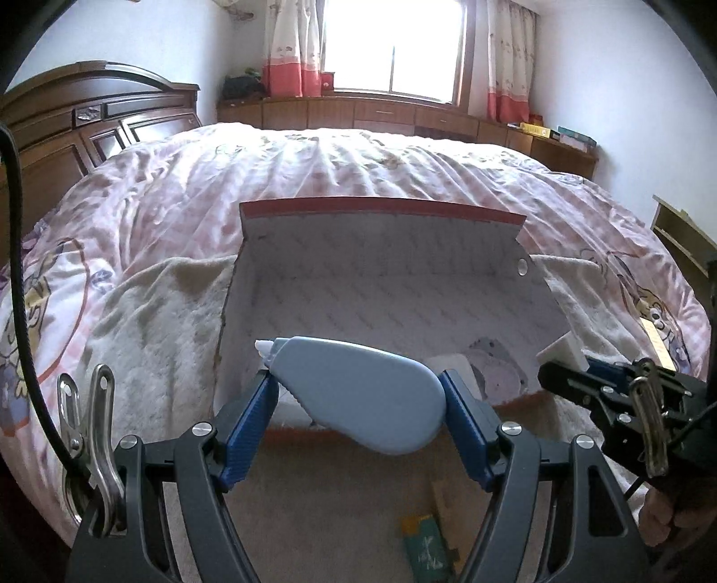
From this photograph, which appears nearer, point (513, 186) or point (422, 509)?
point (422, 509)

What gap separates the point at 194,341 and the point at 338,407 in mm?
183

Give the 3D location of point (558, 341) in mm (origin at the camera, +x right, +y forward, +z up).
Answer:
(120, 133, -24)

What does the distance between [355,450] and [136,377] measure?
19.4 centimetres

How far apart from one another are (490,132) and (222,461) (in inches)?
109.62

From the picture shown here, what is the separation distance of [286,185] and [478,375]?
400 mm

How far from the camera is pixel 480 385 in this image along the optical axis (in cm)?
20.6

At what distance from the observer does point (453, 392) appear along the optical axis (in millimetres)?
97

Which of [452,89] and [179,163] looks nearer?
[179,163]

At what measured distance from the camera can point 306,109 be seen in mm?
1826

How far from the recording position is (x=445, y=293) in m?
0.275

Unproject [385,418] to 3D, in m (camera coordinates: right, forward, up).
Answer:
(0.010, 0.096, -0.044)

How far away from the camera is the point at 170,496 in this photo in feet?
0.398

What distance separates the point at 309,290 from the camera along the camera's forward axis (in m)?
0.264

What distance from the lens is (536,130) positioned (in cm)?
171.5

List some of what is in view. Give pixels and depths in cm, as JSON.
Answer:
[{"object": "smooth blue tape dispenser", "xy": [359, 395], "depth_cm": 10.1}]

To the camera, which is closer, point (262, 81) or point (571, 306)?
point (571, 306)

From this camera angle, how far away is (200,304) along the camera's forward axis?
0.248 metres
